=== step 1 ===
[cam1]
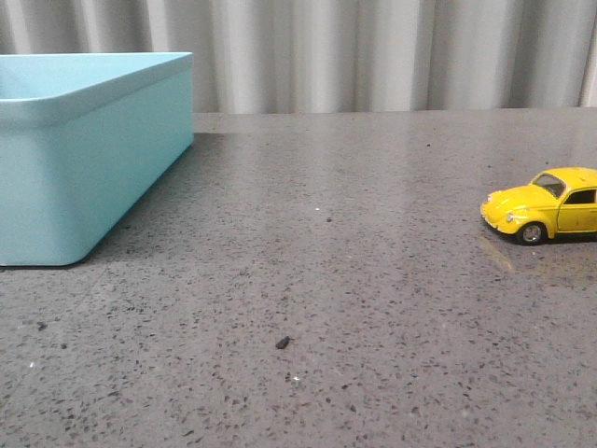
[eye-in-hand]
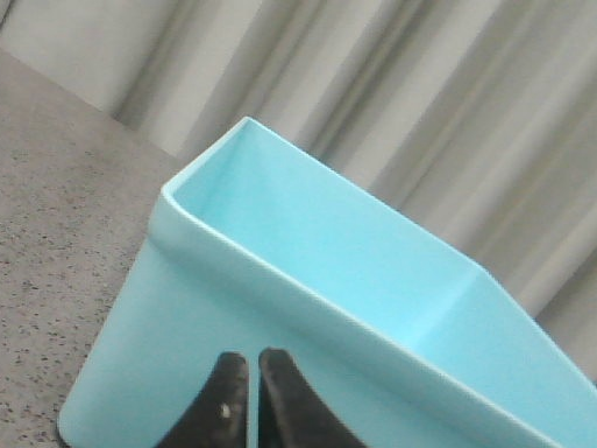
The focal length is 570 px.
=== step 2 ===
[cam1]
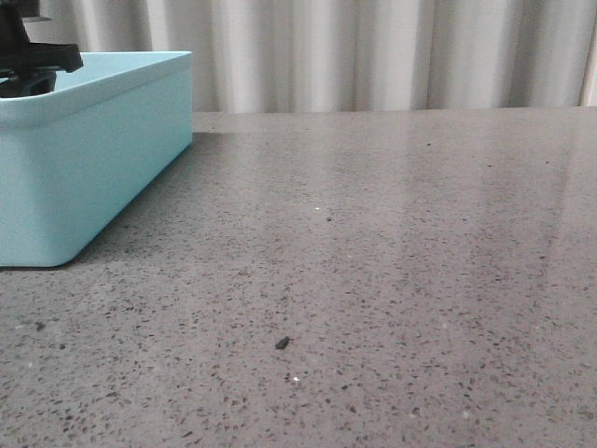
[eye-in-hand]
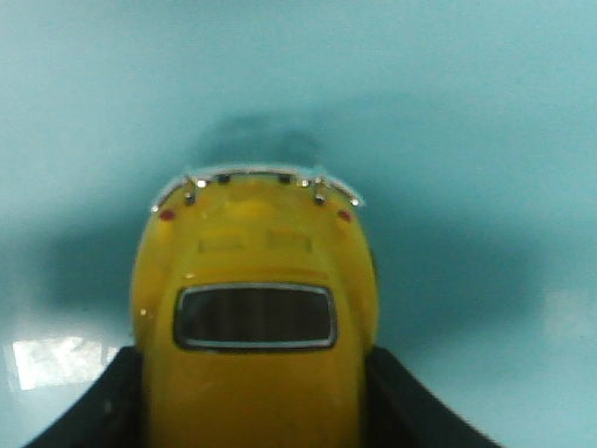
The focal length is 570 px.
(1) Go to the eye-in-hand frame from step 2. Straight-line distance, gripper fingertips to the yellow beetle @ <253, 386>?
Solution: 0.029 m.
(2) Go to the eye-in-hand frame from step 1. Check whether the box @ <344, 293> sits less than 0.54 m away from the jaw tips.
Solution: Yes.
